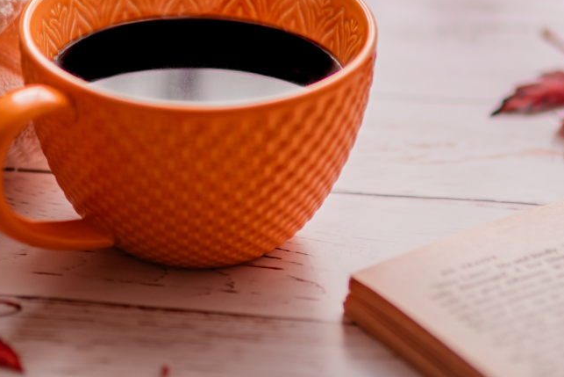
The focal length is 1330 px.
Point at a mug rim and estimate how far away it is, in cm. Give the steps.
Pixel: (195, 105)
Edge pixels: (18, 34), (374, 43)
Apparent size = sqrt((374 - 18)**2 + (43 - 34)**2) = 356 px
Real size ~ 10.8 cm
Distance from the camera = focal length * real size / apparent size = 1330 * 10.8 / 356 = 40.3 cm
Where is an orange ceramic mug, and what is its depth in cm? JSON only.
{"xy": [178, 142], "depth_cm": 38.8}
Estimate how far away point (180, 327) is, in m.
0.414
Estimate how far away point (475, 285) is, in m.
0.406
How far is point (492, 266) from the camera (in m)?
0.414
